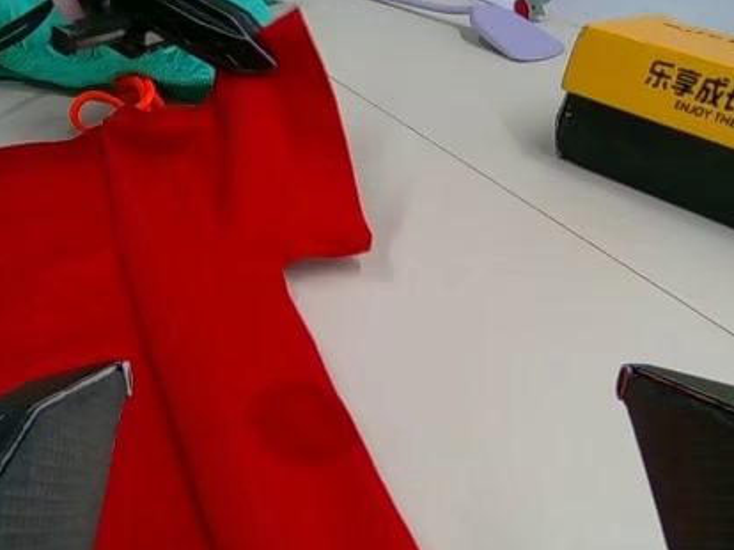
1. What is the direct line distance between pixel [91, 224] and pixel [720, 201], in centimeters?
The real-world distance between pixel [91, 224] and pixel [720, 201] is approximately 35.7 centimeters.
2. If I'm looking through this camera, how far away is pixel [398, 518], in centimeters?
The estimated depth of pixel [398, 518] from the camera is 20.5 centimeters.
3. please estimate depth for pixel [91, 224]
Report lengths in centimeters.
The camera is separated from pixel [91, 224] by 31.8 centimeters.
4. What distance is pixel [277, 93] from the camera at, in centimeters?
Pixel [277, 93] lies at roughly 34.7 centimeters from the camera.
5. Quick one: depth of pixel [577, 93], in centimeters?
The depth of pixel [577, 93] is 45.8 centimeters.
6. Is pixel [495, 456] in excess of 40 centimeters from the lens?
No.
